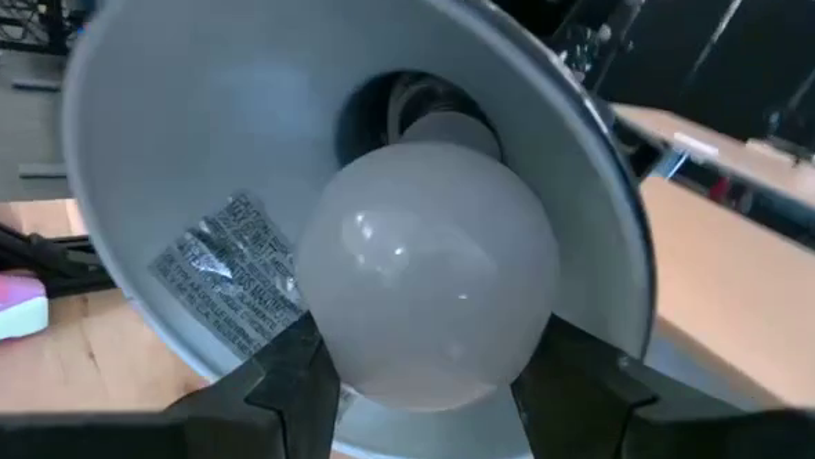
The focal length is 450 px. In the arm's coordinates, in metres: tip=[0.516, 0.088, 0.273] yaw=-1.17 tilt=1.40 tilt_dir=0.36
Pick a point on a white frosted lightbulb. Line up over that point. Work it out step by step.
White frosted lightbulb: pixel (427, 277)
Where the gripper would land: (429, 321)
Offset right in the picture ≈ -0.010 m
Offset up in the picture ≈ -0.023 m, after correcting for the viewing angle (in raw pixels, the point is above the landing spot)
Picture right, in the arm's axes = (cos(yaw), sin(yaw)) = (cos(-1.17), sin(-1.17)) = (0.390, -0.921)
Picture up, in the arm's axes = (-sin(yaw), cos(yaw)) = (0.921, 0.390)
Move = offset right * picture right + offset up * picture up = -0.010 * (0.390, -0.921) + (-0.023) * (0.921, 0.390) = (-0.025, 0.000) m
Goal = tip + move = (0.516, 0.088) + (-0.025, 0.000) = (0.491, 0.088) m
Length of the move = sqrt((-0.025)^2 + 0.000^2) = 0.025 m
Lined up already (within 0.02 m)? 0.025 >= 0.02, so no
